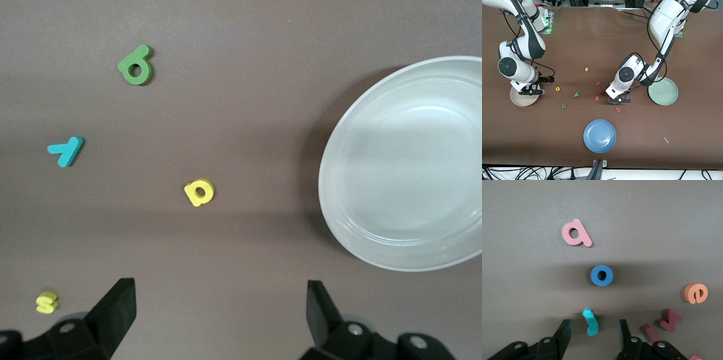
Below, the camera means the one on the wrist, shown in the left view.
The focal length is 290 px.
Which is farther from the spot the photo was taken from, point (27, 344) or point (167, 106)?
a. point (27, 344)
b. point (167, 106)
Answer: b. point (167, 106)
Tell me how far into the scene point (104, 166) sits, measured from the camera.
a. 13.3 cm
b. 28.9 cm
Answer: b. 28.9 cm
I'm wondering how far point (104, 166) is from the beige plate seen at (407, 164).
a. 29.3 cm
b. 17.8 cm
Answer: a. 29.3 cm
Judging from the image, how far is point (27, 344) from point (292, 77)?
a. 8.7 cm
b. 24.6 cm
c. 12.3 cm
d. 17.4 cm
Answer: b. 24.6 cm
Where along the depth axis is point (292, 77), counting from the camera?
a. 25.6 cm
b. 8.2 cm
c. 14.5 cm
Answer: a. 25.6 cm
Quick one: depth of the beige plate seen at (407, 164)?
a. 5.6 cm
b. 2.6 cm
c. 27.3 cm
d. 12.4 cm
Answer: c. 27.3 cm
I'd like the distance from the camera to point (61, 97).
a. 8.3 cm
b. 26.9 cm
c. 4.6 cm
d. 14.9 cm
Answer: b. 26.9 cm
